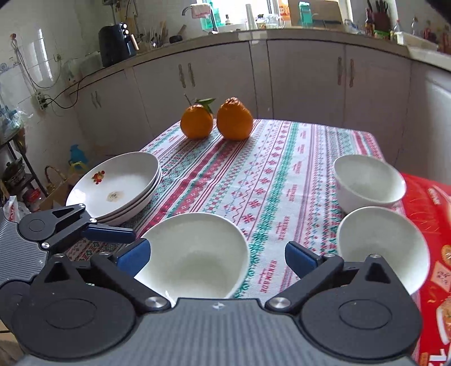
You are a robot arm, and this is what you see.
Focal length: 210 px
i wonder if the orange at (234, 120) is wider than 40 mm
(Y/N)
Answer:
Y.
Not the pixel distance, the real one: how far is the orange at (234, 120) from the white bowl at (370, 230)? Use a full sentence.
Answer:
The segment joining the orange at (234, 120) and the white bowl at (370, 230) has a length of 332 mm.
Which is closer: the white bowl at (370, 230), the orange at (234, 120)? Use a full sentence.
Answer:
Checking the white bowl at (370, 230) against the orange at (234, 120), the one with less depth is the white bowl.
